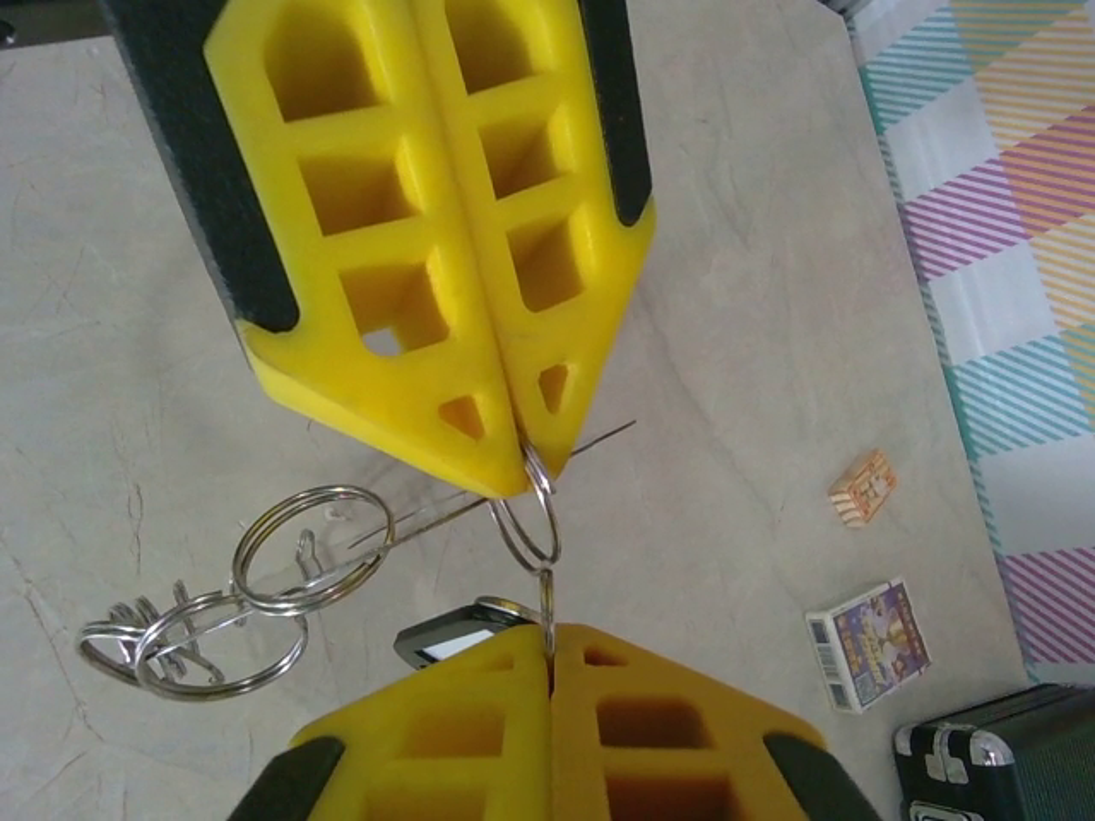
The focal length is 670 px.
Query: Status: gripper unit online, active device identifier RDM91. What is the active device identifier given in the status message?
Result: The active device identifier is RDM91.
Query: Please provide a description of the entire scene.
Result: Two yellow grippers with black edges meet near the centre of the view, with metal rings held between them and further rings hanging to the left. Beneath them is a pale, lightly veined surface on which a small orange and white item, a little box with a colourful picture and a black case with silver corners can be seen on the right. A cloth with a multicoloured striped check pattern runs along the right side.
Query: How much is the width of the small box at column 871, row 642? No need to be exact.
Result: A grasp on the small box at column 871, row 642 requires a jaw opening of about 6 cm.
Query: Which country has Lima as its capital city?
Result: Lima is the capital city of Peru.
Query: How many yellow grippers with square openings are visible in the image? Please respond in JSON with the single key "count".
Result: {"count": 2}
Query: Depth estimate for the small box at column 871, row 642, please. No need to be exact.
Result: The range from the camera to the small box at column 871, row 642 is 41 cm.
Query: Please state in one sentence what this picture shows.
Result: The picture shows two yellow grippers holding linked metal rings above a pale surface, with a few small objects nearby.
